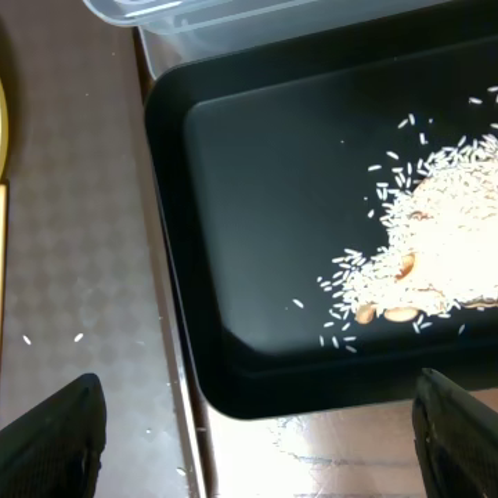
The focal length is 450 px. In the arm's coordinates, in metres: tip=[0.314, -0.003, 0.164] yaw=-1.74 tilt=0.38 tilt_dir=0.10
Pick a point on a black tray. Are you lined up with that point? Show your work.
Black tray: at (274, 116)
Spot straight below the gripper: (283, 289)
Offset right in the picture: about -0.005 m
Offset up in the picture: about 0.101 m
Picture right, in the arm's axes = (cos(yaw), sin(yaw)) = (cos(-1.74), sin(-1.74)) = (-0.168, -0.986)
Picture up, in the arm's axes = (-sin(yaw), cos(yaw)) = (0.986, -0.168)
Move = offset right * picture right + offset up * picture up = -0.005 * (-0.168, -0.986) + 0.101 * (0.986, -0.168) = (0.100, -0.012) m
Goal = tip + move = (0.314, -0.003) + (0.100, -0.012) = (0.414, -0.015) m
Length of the move = sqrt(0.100^2 + (-0.012)^2) = 0.101 m
Lined up (within 0.02 m)? 0.101 >= 0.02, so no
